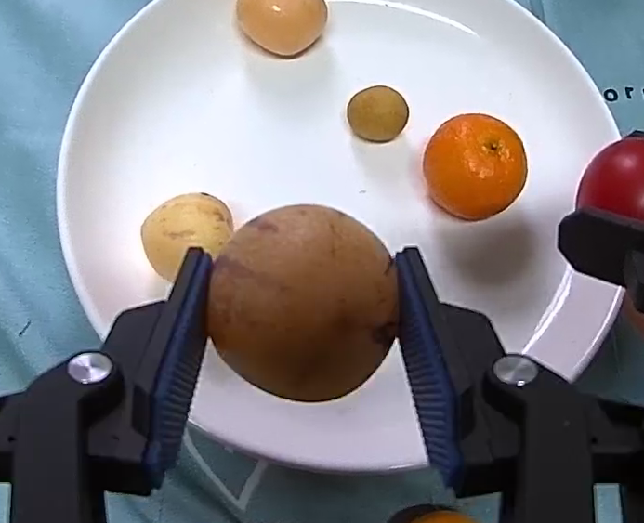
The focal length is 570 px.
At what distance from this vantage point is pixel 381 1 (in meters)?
0.279

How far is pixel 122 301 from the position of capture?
0.695 ft

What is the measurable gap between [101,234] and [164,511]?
4.53 inches

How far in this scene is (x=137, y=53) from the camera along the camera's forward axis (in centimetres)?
24.1

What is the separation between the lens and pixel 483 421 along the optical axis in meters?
0.080

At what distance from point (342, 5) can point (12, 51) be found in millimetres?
184

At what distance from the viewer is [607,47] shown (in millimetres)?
301

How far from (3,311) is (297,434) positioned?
13.1cm

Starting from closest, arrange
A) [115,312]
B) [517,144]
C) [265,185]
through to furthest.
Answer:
1. [115,312]
2. [517,144]
3. [265,185]

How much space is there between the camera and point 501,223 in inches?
10.03

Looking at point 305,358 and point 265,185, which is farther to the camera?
point 265,185

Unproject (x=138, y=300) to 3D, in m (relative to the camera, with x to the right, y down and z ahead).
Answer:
(-0.072, 0.018, 0.219)

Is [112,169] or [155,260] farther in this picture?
[112,169]

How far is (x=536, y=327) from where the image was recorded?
9.26 inches

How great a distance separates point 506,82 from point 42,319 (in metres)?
0.249

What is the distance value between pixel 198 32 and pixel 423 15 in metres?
0.120

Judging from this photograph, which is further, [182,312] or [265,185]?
[265,185]

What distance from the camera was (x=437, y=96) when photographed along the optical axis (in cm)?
27.4

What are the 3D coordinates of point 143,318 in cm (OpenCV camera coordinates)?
(-3.1, 1.1, 9.9)

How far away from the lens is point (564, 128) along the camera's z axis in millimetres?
262

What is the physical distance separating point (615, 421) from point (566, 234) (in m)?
0.058

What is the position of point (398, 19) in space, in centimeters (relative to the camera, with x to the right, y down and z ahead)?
(4.1, -12.6, 28.0)

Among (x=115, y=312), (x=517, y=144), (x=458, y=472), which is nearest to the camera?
(x=458, y=472)
